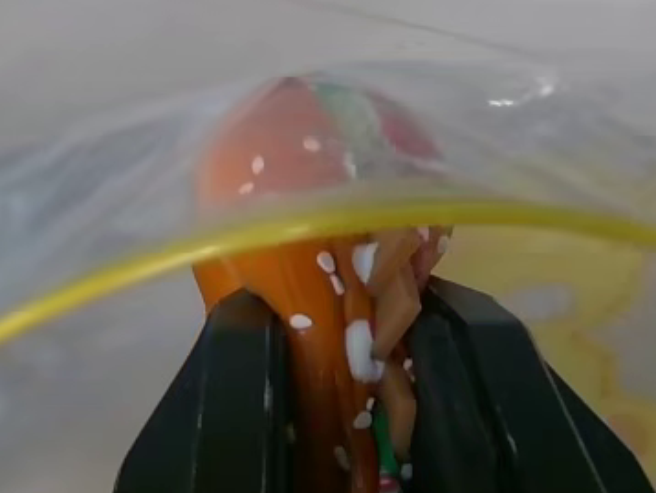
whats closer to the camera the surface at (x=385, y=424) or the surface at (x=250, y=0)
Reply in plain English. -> Of the surface at (x=250, y=0) and the surface at (x=385, y=424), the one nearer the lens is the surface at (x=385, y=424).
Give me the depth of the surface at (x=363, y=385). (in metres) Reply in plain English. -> Relative to the camera, the surface at (x=363, y=385) sits at a depth of 0.072 m.
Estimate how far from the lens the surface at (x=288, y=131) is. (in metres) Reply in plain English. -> The distance from the camera to the surface at (x=288, y=131) comes out to 0.084 m.
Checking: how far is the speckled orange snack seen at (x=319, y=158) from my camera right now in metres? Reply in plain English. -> From where the picture was taken, the speckled orange snack seen at (x=319, y=158) is about 0.081 m away.
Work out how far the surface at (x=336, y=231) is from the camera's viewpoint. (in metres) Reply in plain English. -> The camera is separated from the surface at (x=336, y=231) by 0.073 m.
